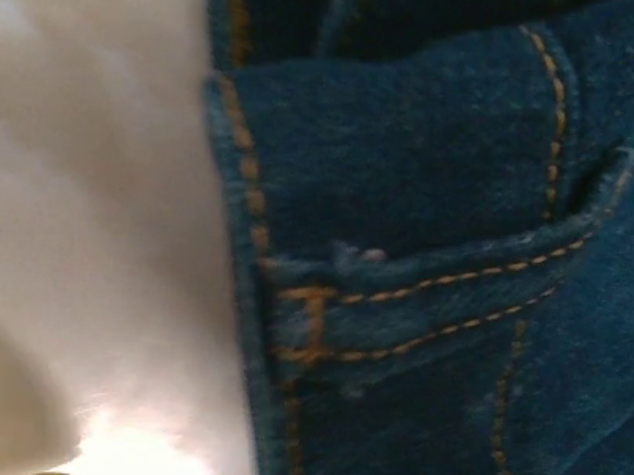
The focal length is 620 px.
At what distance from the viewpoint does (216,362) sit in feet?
0.348

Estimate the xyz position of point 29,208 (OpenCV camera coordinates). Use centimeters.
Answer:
(-4.2, -0.4, 8.9)

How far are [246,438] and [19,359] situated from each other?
4.2cm

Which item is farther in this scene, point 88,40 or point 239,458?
point 239,458

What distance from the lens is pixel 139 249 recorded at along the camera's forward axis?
0.097 metres

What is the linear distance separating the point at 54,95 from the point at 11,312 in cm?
3.3

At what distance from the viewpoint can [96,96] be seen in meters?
0.090

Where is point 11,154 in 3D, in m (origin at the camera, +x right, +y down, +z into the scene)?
(-0.044, -0.012, 0.087)

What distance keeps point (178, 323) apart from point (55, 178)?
0.099 ft

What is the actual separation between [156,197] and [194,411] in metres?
0.038

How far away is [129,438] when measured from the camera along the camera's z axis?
10.3 cm

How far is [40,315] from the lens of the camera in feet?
0.305

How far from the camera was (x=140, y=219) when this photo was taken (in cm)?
9.6

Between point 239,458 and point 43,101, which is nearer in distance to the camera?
point 43,101

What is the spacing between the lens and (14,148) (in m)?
0.087

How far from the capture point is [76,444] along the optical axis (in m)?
0.099

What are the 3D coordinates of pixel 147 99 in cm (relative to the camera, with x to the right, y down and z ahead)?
(-2.5, -2.0, 9.3)

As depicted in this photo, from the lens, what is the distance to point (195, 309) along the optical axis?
10.3 cm
